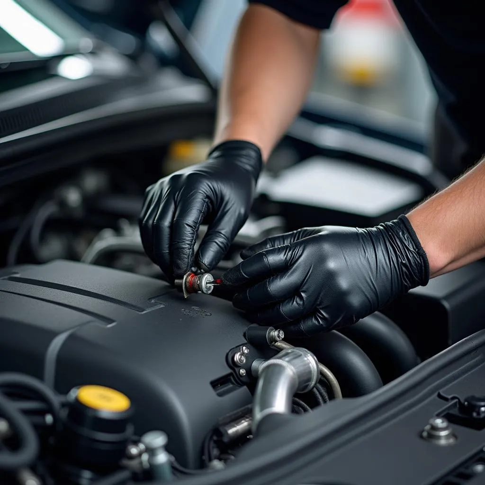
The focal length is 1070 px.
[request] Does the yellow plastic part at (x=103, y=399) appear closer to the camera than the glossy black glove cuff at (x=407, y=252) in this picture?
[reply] yep
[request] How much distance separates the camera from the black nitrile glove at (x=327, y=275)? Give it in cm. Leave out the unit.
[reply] 104.1
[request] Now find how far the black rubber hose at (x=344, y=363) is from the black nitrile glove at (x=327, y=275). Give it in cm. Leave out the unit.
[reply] 8.7
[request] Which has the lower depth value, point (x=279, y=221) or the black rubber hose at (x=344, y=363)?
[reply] black rubber hose at (x=344, y=363)
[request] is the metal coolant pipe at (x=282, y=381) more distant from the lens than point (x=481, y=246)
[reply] nope
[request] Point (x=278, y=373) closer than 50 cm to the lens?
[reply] nope
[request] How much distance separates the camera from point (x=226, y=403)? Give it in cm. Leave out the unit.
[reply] 97.1
